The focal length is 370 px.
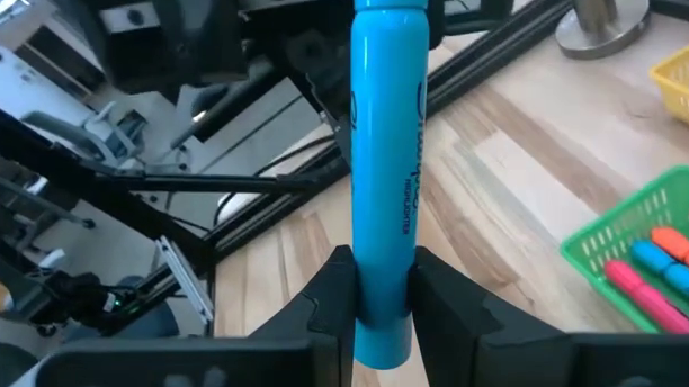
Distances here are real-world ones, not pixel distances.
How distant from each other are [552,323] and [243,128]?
2.878 meters

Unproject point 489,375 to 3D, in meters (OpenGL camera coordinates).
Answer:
(0.022, -0.028, -0.055)

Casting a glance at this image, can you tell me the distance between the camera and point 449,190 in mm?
454

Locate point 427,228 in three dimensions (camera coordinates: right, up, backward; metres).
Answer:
(0.100, -0.043, -0.437)

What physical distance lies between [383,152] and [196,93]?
1047mm

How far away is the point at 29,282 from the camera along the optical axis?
59.9 centimetres

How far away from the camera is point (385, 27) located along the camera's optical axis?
71mm

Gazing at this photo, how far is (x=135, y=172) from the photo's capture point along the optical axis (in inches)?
20.06

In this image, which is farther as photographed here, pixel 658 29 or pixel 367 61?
pixel 658 29

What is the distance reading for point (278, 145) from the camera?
242.5 cm

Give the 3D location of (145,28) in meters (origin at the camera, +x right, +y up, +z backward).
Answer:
(-0.086, 0.072, -0.158)

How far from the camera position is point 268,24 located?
0.564 feet

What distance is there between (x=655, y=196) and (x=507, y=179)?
150 mm

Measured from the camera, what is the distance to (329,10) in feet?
0.568

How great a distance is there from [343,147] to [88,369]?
0.556 m

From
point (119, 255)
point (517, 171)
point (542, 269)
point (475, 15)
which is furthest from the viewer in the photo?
point (119, 255)

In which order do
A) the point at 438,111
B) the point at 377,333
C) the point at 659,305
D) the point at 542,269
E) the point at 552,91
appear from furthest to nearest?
the point at 438,111
the point at 552,91
the point at 542,269
the point at 659,305
the point at 377,333

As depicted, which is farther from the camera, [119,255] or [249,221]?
[119,255]

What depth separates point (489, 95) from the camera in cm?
51.5

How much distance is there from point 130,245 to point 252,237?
100.94 inches

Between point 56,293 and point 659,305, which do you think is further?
point 56,293

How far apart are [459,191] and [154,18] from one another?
371 mm

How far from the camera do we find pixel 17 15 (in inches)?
129.15
